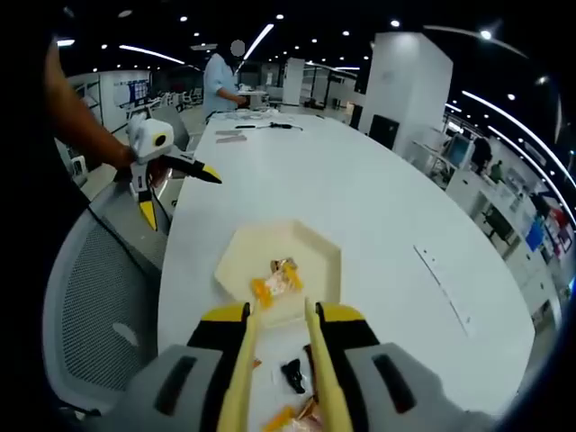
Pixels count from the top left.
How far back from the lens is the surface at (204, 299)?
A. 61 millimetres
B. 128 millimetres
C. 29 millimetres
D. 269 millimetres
D. 269 millimetres
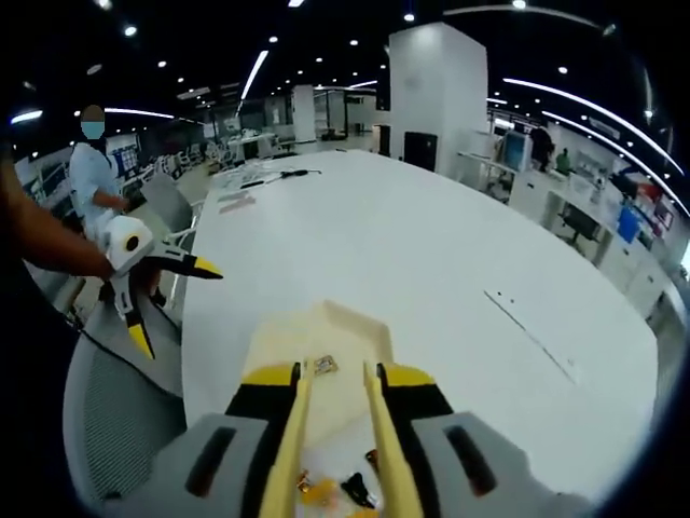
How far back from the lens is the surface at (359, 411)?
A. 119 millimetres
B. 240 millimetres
B. 240 millimetres
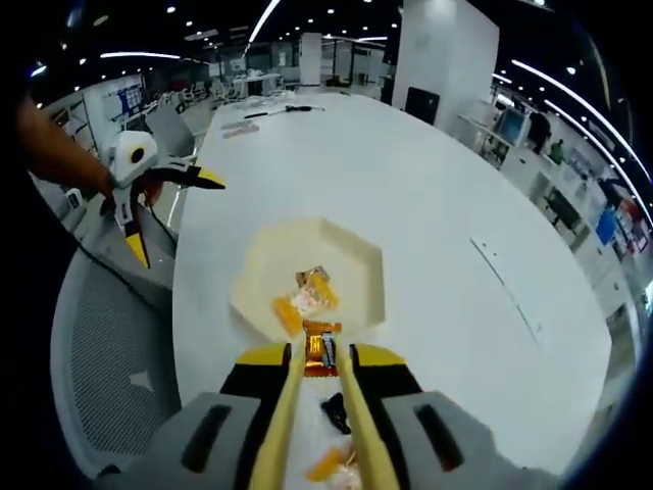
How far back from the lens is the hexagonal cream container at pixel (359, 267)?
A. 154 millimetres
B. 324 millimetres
B. 324 millimetres
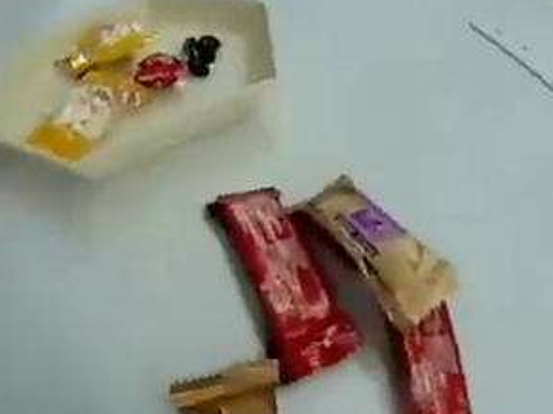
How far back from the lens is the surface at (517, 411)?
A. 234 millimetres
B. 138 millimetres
B. 138 millimetres
